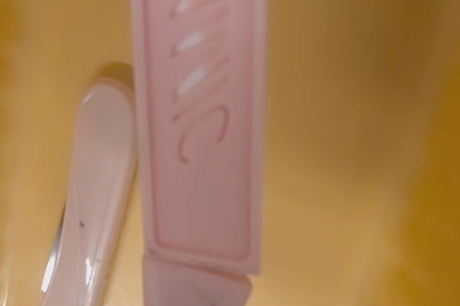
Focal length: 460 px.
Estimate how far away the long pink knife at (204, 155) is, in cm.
7.2
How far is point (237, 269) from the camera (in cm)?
7.5
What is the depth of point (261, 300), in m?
0.17
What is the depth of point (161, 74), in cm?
6.9
